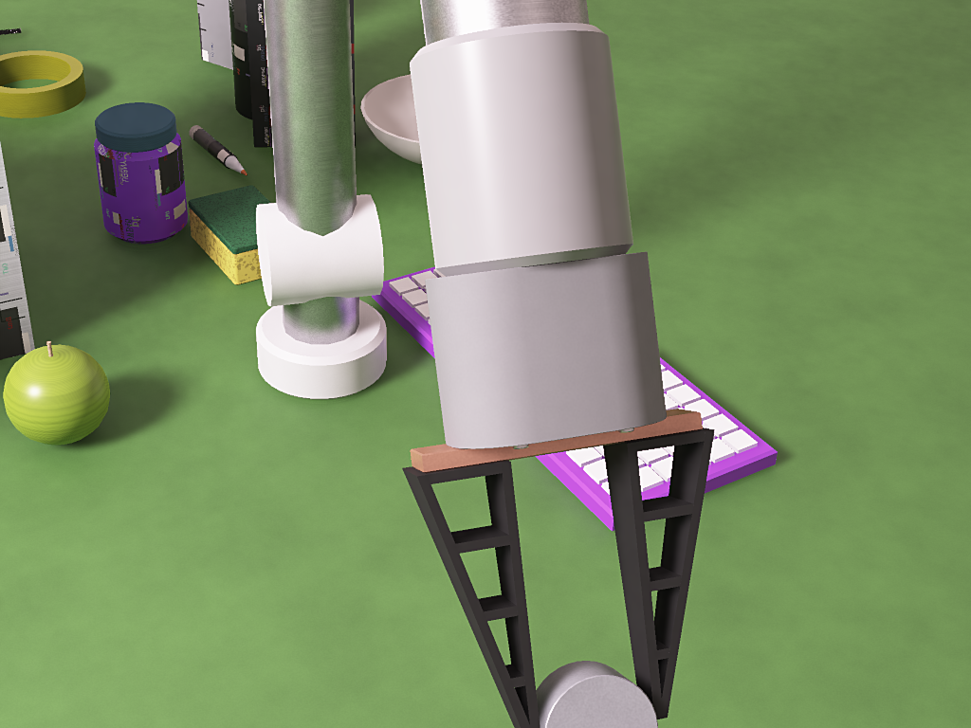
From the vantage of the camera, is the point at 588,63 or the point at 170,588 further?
the point at 170,588

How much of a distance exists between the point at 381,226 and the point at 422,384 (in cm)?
22.1

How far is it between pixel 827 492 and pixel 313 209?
369 mm

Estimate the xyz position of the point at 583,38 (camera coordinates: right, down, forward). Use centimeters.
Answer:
(2.9, -9.7, 42.9)

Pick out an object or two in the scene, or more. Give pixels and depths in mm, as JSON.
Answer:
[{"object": "sponge", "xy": [229, 230], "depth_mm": 1080}, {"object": "jar", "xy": [140, 172], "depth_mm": 1084}]

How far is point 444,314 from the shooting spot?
1.437 feet

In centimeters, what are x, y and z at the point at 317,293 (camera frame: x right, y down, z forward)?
(-10.8, -4.5, 92.8)

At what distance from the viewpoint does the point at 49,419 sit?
88.1cm

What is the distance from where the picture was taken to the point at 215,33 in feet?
4.569

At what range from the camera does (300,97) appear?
2.855 feet

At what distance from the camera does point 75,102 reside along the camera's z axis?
1322 mm

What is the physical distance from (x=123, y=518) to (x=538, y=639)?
26.1 cm

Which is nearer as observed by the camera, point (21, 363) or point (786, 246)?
point (21, 363)

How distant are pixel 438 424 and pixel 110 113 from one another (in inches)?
14.74

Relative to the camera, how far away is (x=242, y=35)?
1.271 m

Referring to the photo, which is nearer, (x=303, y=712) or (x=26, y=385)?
(x=303, y=712)

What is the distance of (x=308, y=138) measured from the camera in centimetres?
88.3

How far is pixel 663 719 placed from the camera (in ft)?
2.455
